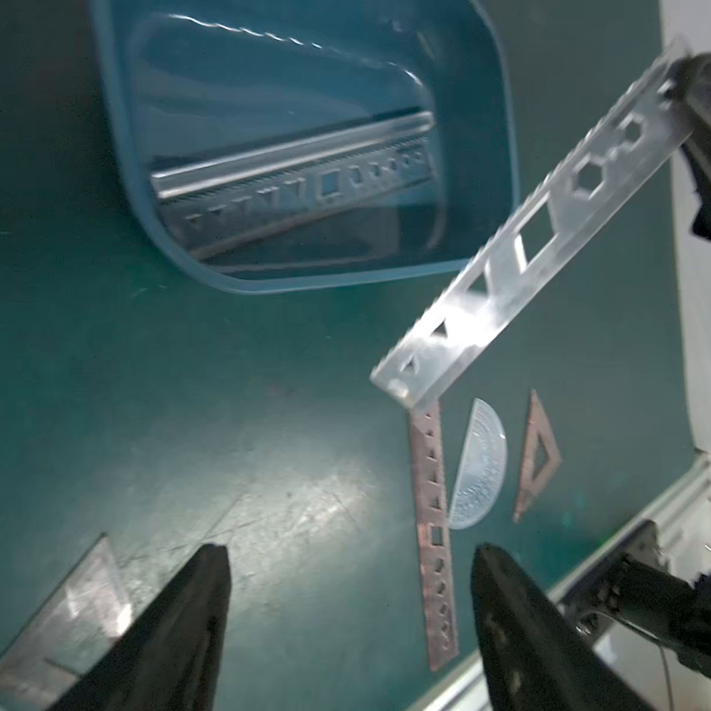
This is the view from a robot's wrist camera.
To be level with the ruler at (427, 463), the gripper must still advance 18.4cm.
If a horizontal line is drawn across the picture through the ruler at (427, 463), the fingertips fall below it.
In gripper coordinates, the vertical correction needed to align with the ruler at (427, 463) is 13.5cm down.
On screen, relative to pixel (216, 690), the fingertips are higher.
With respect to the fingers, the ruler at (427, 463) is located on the right.
